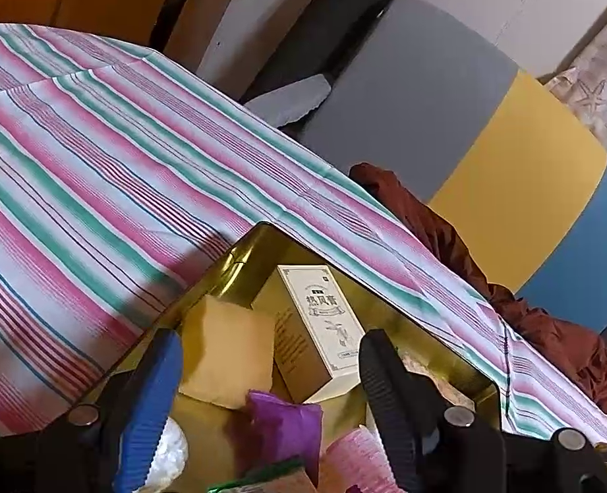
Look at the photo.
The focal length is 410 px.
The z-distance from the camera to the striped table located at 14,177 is 28.2 cm.
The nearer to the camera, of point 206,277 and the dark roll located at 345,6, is point 206,277.
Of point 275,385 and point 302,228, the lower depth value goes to point 275,385.
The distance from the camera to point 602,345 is 73.6 cm.
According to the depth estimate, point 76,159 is 34.0 cm from the camera.
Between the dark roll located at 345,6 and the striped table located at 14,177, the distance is 102.1 cm.
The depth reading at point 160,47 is 102.0 cm.
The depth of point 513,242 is 102.5 cm.
